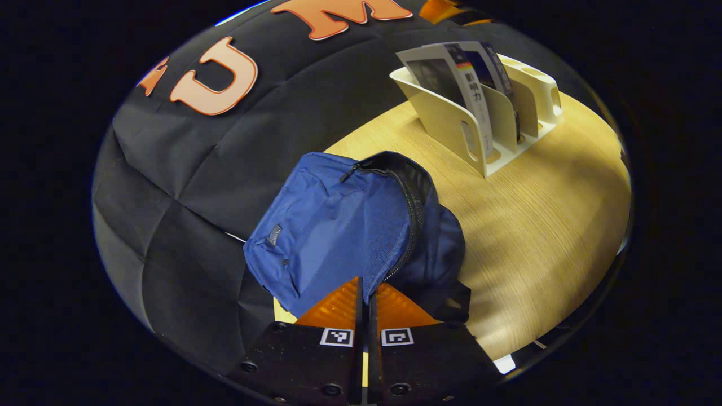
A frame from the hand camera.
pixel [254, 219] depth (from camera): 66.5 cm.
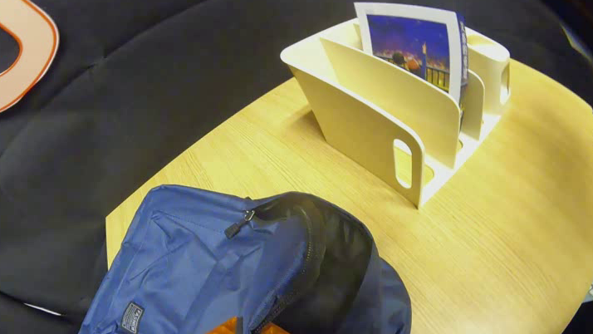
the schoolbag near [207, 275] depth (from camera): 31.0 cm.
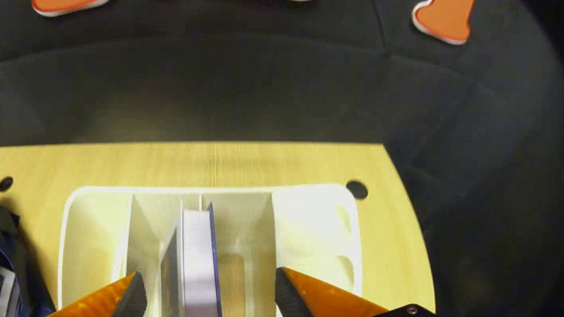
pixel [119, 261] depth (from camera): 34.6 cm.
